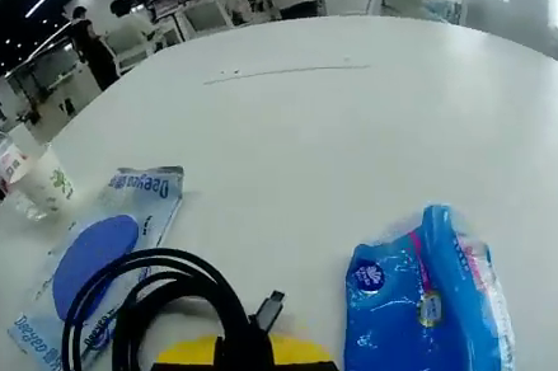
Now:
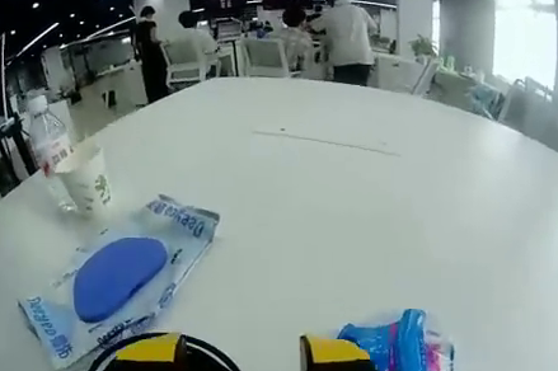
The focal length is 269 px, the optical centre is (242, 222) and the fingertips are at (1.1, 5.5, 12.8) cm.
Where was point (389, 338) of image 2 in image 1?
[414, 250]
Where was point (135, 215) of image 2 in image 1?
[99, 198]
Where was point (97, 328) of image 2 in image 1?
[82, 329]
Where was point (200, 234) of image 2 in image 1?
[167, 194]
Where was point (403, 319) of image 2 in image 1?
[425, 222]
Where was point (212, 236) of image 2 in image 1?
[181, 192]
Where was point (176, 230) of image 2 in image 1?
[141, 198]
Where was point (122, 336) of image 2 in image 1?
[109, 329]
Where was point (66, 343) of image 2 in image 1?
[58, 356]
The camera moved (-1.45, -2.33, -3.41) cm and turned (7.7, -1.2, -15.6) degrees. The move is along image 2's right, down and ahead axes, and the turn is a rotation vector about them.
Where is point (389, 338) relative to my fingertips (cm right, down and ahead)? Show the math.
In image 1: (414, 250)
Lens distortion: too large to triangulate
Estimated depth ≈ 15.3 cm
Right of the camera ≈ 10.2 cm
Down from the camera ≈ 8.1 cm
From the fingertips = (right, down, depth) - fingertips = (10.2, 8.1, 15.3) - (1.1, 5.5, 12.8) = (9.1, 2.6, 2.5) cm
Is that point where the fingertips would close? no
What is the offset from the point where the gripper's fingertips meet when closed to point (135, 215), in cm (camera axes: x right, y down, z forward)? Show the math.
In image 1: (99, 198)
Lens distortion: too large to triangulate
Estimated depth ≈ 30.6 cm
Right of the camera ≈ -12.9 cm
Down from the camera ≈ -0.8 cm
From the fingertips = (right, down, depth) - fingertips = (-12.9, -0.8, 30.6) - (1.1, 5.5, 12.8) = (-14.0, -6.3, 17.8) cm
Is that point where the fingertips would close? no
